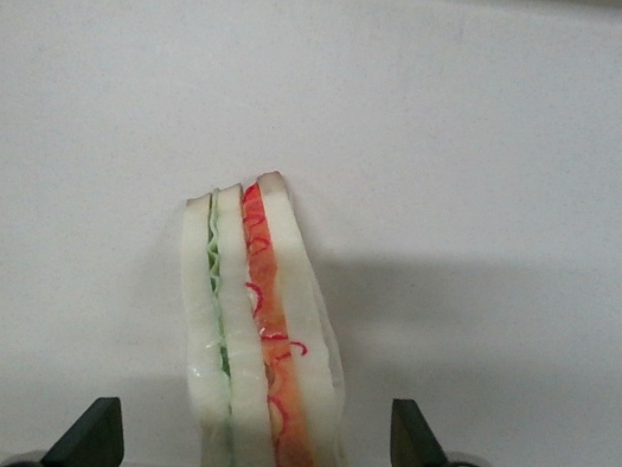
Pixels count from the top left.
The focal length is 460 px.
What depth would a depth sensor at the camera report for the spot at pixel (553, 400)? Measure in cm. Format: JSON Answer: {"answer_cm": 23.3}
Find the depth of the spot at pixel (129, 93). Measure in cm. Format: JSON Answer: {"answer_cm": 20.5}
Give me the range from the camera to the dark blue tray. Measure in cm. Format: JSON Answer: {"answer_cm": null}
